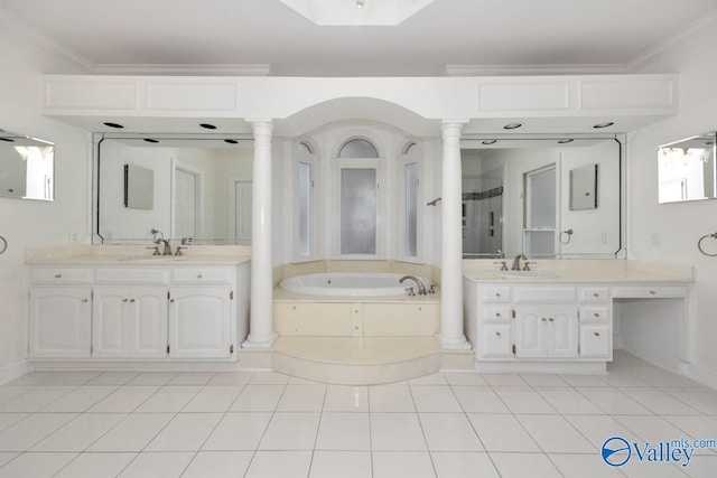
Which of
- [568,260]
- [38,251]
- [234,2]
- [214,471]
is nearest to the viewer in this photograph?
[214,471]

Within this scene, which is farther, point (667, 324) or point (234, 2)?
point (667, 324)

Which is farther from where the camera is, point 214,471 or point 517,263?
point 517,263

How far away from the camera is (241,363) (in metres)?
2.85

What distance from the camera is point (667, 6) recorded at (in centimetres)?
233

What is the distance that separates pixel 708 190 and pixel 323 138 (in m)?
3.62

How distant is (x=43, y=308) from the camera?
8.93 ft

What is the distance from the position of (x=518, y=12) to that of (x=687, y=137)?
161cm

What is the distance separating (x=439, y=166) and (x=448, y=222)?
117cm

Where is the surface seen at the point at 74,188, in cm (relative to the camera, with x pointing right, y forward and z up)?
(-251, 312, 45)

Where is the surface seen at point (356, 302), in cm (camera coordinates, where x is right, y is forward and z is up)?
(-1, 310, -56)

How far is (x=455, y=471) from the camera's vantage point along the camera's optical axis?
1.68 metres

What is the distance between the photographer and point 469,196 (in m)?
3.42

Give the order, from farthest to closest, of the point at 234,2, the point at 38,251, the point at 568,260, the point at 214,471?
the point at 568,260 > the point at 38,251 > the point at 234,2 > the point at 214,471

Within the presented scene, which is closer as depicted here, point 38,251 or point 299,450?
point 299,450

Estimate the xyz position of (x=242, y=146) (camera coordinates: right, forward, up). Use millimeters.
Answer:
(-1136, 3459, 911)

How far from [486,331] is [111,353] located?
2.93 metres

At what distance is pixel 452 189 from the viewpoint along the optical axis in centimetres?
286

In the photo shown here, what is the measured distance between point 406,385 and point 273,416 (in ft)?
3.14

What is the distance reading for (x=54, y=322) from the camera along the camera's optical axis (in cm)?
273

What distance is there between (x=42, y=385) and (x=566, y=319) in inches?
155

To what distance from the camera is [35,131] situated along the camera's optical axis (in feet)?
8.99

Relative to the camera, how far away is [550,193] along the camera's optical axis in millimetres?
3354
